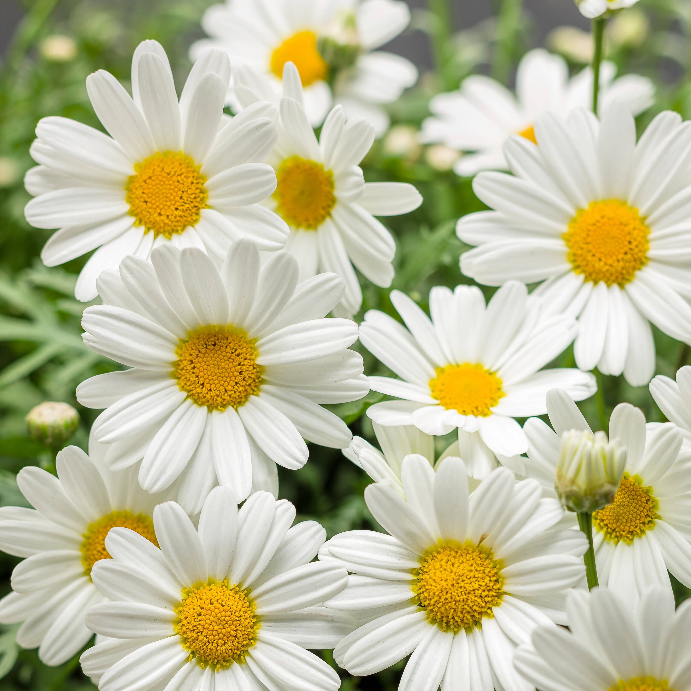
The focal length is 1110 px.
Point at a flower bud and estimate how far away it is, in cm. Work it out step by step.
Location: (588, 470)
Endpoints: (580, 512), (595, 432)
Size in pixels = √((595 − 580)² + (512 − 432)²) = 81 px
Actual size ≈ 1.1 cm
Depth = focal length × actual size / size in pixels = 1110 × 1.1 / 81 = 15.1 cm
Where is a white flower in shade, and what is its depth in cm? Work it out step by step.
Location: (218, 368)
Endpoints: (79, 387), (361, 360)
Size in pixels = √((361 − 79)² + (387 − 360)²) = 283 px
Actual size ≈ 4.2 cm
Depth = focal length × actual size / size in pixels = 1110 × 4.2 / 283 = 16.5 cm
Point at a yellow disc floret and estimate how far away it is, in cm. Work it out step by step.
Location: (458, 585)
Endpoints: (435, 623), (480, 547)
Size in pixels = √((480 − 435)² + (623 − 547)²) = 88 px
Actual size ≈ 1.3 cm
Depth = focal length × actual size / size in pixels = 1110 × 1.3 / 88 = 16.4 cm
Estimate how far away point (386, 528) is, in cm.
15.9
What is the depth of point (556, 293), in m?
0.182
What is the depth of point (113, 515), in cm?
17.9
